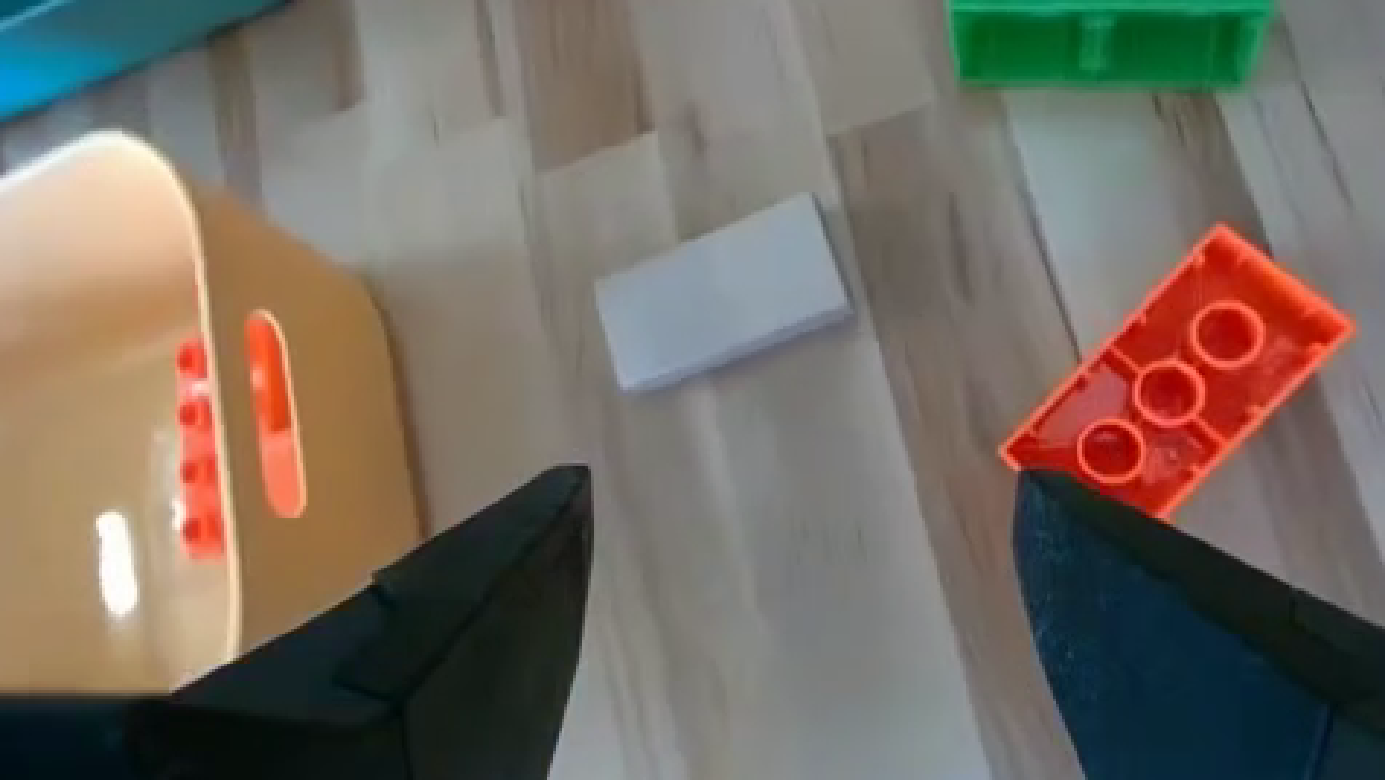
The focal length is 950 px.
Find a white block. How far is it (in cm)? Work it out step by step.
Position in the image: (743, 286)
Endpoints: (609, 340), (831, 253)
Apparent span = sqrt((831 - 609)**2 + (340 - 253)**2) = 238 px
Actual span ~ 5.9 cm
Depth = focal length * actual span / apparent span = 950 * 5.9 / 238 = 23.6 cm
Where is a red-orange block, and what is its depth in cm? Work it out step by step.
Position in the image: (1235, 330)
Endpoints: (1120, 332), (1236, 447)
Apparent span = sqrt((1236 - 1120)**2 + (447 - 332)**2) = 163 px
Actual span ~ 3.1 cm
Depth = focal length * actual span / apparent span = 950 * 3.1 / 163 = 18.1 cm
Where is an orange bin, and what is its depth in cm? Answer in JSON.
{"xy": [18, 455], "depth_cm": 31.1}
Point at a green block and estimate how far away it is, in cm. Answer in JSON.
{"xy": [1086, 7], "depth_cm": 19.4}
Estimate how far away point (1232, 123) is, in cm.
20.9
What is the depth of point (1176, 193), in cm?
21.0
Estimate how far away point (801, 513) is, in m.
0.227
